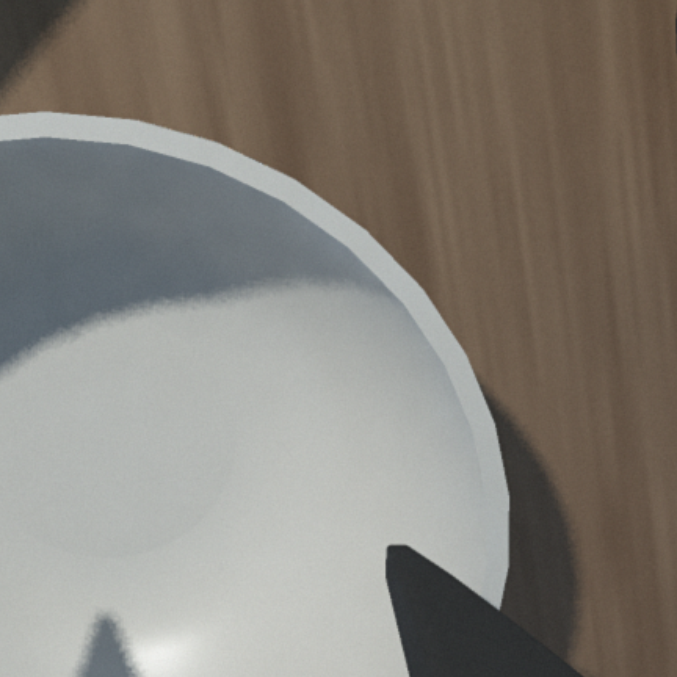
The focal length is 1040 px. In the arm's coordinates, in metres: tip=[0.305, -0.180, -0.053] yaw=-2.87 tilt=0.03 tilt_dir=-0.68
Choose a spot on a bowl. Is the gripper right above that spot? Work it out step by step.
Bowl: pixel (72, 444)
Where the gripper would land: (166, 424)
Error right in the picture: about -0.017 m
Error up in the picture: about -0.005 m
Picture right, in the arm's axes = (cos(yaw), sin(yaw)) = (cos(-2.87), sin(-2.87)) = (-0.963, -0.268)
Picture up, in the arm's axes = (-sin(yaw), cos(yaw)) = (0.268, -0.963)
Move = error right * picture right + error up * picture up = -0.017 * (-0.963, -0.268) + (-0.005) * (0.268, -0.963) = (0.015, 0.009) m
Target = tip + move = (0.305, -0.180) + (0.015, 0.009) = (0.320, -0.171) m
Distance to move = sqrt(0.015^2 + 0.009^2) = 0.017 m
Lined up (within 0.02 m)? 0.017 < 0.02, so yes
